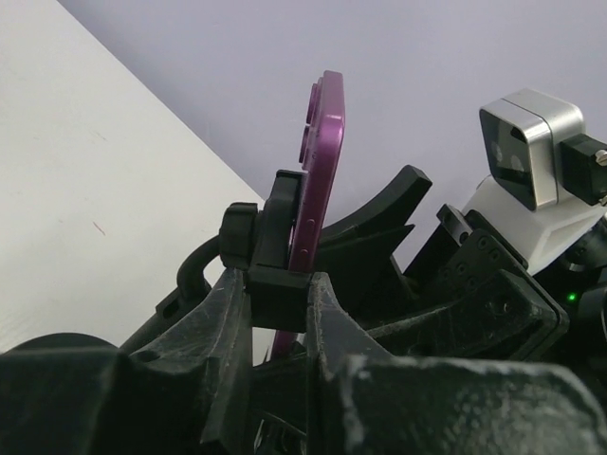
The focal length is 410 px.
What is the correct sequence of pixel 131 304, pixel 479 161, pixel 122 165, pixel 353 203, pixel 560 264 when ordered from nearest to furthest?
pixel 560 264
pixel 131 304
pixel 122 165
pixel 479 161
pixel 353 203

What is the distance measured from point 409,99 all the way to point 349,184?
161 mm

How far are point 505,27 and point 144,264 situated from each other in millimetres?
565

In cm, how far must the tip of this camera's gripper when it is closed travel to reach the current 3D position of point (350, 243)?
8.8

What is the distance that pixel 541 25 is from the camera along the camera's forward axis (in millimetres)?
573

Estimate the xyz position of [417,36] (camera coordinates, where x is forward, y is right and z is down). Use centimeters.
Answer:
(58.7, 16.2, -27.1)

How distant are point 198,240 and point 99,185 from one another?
12.4 cm

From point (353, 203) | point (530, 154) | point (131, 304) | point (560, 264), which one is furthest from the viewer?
point (353, 203)

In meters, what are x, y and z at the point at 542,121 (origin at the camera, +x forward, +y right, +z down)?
(0.167, 0.097, -0.043)

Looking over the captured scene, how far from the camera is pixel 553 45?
1.907 ft

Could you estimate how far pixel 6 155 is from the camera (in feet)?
1.194

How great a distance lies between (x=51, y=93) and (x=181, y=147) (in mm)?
177

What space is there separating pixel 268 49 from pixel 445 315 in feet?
1.865

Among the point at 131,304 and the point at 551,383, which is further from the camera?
the point at 131,304

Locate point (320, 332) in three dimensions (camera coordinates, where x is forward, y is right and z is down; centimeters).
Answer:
(8.7, 0.3, 2.2)

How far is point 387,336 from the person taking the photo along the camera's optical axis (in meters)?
0.166

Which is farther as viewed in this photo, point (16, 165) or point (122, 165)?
point (122, 165)

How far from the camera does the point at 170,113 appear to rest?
640 millimetres

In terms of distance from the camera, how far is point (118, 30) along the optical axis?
25.58 inches

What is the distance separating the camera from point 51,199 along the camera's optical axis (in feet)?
1.212

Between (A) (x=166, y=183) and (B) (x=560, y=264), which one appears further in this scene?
(A) (x=166, y=183)

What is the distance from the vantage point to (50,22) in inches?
21.94

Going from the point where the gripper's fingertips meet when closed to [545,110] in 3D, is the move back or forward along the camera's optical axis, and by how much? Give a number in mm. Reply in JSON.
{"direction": "forward", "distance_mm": 22}

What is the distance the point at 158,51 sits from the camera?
0.653 meters

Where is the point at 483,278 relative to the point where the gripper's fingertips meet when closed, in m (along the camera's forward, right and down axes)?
(0.026, 0.083, 0.003)

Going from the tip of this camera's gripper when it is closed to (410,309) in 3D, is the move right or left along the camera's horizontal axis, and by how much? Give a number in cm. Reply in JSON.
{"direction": "right", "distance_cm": 6.2}

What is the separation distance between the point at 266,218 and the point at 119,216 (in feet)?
1.014
